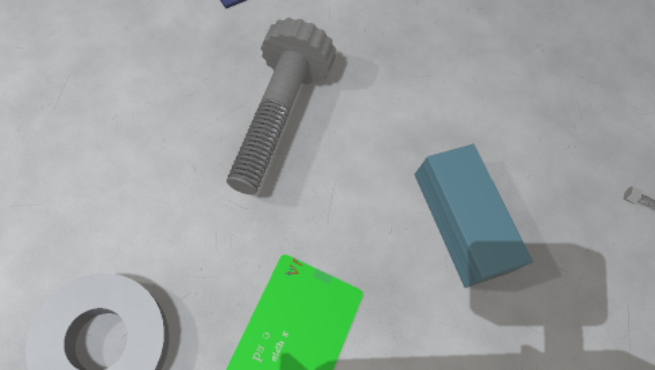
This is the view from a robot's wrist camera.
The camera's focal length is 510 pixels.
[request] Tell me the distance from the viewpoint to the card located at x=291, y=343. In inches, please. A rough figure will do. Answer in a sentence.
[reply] The distance from the camera to the card located at x=291, y=343 is 11 inches.
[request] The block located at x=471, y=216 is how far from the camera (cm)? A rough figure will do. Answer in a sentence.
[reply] The block located at x=471, y=216 appears at a camera distance of 31 centimetres.
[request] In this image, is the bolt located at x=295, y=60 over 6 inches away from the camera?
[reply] Yes.
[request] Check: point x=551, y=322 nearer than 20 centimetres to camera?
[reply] No.
